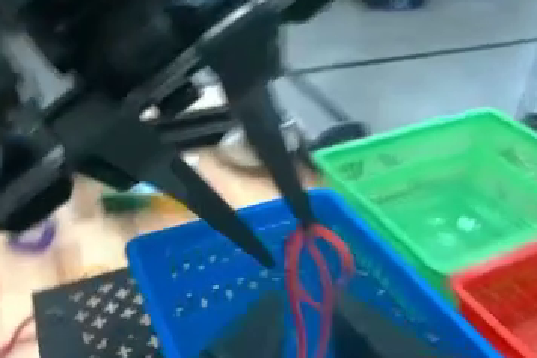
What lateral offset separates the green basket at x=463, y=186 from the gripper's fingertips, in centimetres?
Right: 13.6 centimetres

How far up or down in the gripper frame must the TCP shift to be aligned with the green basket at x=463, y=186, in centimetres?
Down: 4.4 centimetres

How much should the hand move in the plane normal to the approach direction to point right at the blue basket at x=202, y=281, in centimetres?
Left: 4.4 centimetres; down: 6.0 centimetres

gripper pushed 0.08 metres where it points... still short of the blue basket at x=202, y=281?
Yes

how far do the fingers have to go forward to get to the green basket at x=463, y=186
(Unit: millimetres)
256 millimetres

